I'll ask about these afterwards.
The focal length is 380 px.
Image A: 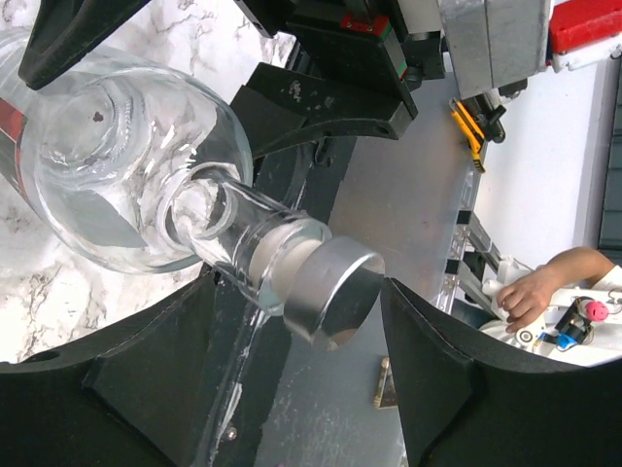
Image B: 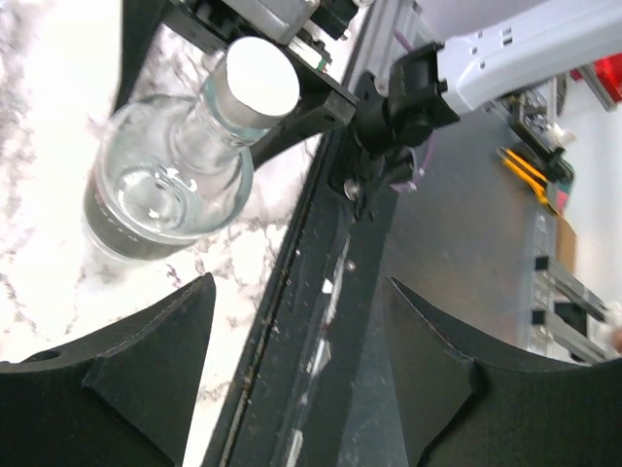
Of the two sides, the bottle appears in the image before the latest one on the left.
